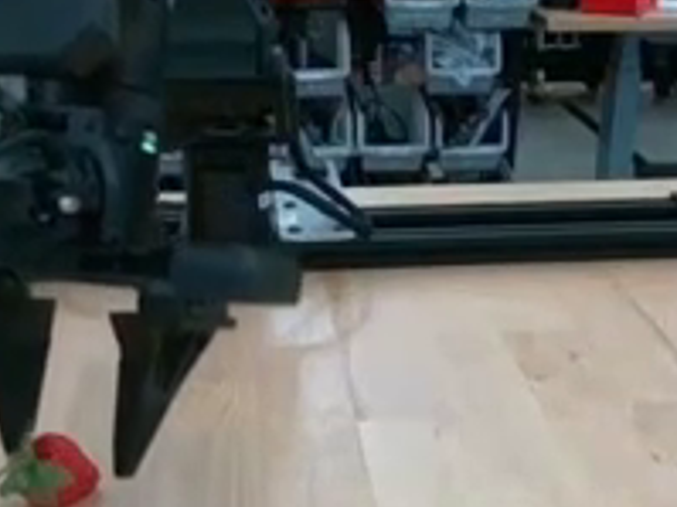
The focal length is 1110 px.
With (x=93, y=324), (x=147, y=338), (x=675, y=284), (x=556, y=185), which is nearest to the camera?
(x=147, y=338)

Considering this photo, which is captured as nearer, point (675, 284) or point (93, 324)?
point (93, 324)

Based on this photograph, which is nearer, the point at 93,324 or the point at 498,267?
the point at 93,324

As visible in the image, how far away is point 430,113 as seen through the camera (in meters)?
2.361

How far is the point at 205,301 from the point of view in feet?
1.406

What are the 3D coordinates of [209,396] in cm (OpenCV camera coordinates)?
(-6.7, 7.5, 56.7)

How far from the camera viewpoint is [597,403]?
0.563 meters

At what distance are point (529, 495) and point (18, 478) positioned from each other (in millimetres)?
220

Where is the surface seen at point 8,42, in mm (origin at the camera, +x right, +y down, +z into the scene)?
(-113, -71, 389)

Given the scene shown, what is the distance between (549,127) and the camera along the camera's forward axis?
12.511 ft

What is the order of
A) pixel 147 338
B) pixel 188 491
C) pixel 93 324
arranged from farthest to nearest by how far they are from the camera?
pixel 93 324, pixel 188 491, pixel 147 338

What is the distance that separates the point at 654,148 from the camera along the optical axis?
3.588m

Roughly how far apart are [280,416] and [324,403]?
28 mm

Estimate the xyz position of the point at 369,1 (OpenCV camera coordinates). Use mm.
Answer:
(60, -492, 2278)

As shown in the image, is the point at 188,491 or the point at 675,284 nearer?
the point at 188,491

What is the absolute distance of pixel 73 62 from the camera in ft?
1.296

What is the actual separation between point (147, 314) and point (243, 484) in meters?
0.100

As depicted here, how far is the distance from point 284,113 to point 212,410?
0.744 feet

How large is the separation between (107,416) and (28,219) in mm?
165

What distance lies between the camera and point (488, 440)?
0.524 meters

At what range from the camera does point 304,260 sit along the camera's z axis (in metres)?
0.736

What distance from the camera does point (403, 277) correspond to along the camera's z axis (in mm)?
731

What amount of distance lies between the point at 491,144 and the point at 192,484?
1.982 meters
